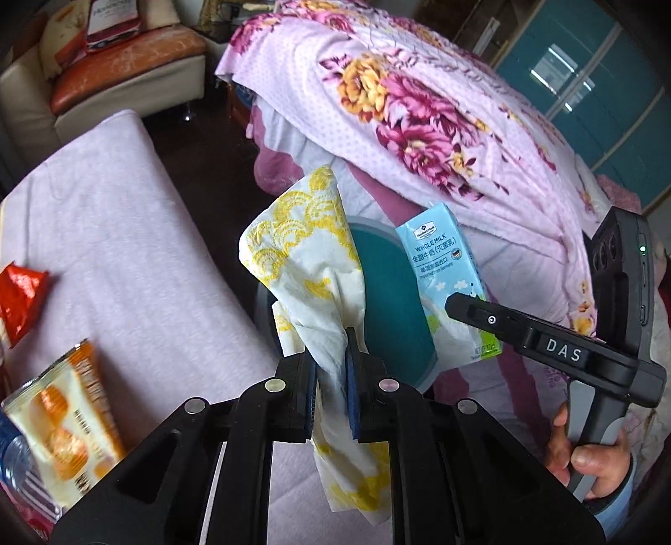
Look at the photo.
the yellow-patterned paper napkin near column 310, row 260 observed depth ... 123 mm.
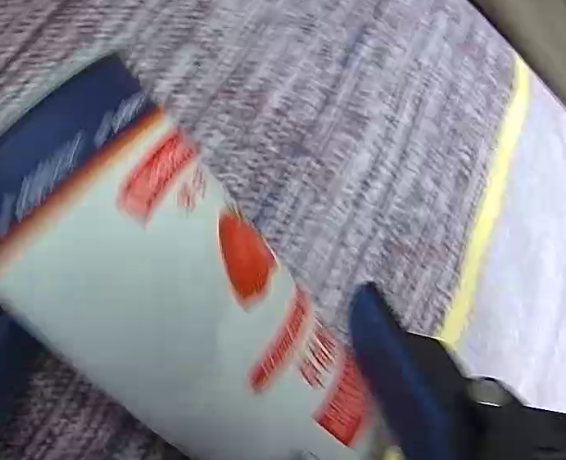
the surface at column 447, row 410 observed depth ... 82 mm.
